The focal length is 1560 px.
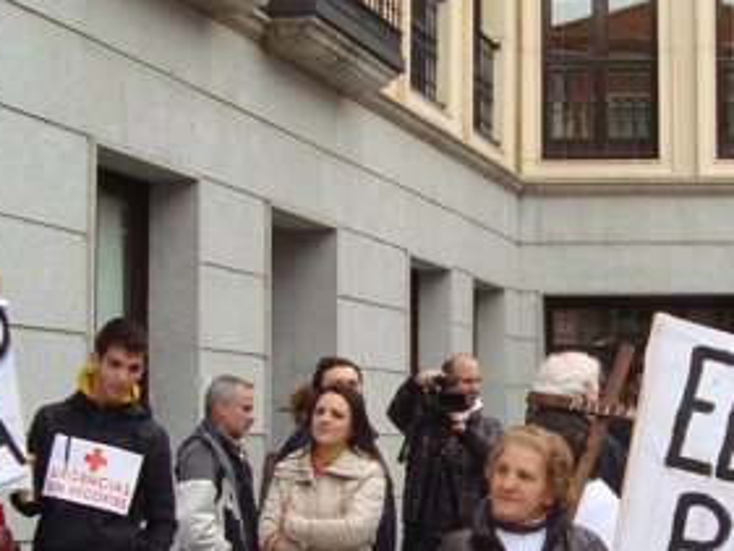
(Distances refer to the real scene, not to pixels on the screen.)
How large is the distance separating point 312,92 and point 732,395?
275 inches

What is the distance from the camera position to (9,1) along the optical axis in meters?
7.85

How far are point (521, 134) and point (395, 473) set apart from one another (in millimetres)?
5983

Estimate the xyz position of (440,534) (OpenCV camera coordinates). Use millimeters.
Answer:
(342, 1220, 7324)

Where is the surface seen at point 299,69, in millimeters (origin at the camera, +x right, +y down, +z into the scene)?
(-463, -1437, 11220)

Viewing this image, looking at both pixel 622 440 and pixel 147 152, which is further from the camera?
pixel 147 152

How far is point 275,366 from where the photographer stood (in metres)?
12.0

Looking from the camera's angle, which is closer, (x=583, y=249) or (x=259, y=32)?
(x=259, y=32)

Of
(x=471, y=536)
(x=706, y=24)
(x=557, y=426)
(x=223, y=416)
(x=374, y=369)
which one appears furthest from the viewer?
(x=706, y=24)

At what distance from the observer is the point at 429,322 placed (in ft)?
48.8

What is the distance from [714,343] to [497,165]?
11.6 m

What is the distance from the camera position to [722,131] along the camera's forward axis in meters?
17.5

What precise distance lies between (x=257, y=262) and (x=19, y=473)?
446 centimetres

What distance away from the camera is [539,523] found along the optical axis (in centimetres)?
471

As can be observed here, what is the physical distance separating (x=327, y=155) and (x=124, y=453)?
562cm

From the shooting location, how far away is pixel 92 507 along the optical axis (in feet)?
20.9

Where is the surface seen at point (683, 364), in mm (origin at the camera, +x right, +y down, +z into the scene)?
(995, 277, 4859)

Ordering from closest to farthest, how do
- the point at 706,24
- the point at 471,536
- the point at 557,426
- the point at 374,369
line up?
1. the point at 471,536
2. the point at 557,426
3. the point at 374,369
4. the point at 706,24

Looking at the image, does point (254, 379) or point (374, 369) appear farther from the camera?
point (374, 369)

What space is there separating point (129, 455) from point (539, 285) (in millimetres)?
11597

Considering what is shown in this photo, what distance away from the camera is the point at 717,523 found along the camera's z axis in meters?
4.79

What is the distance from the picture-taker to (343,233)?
12012 mm

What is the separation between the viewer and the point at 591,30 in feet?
58.9
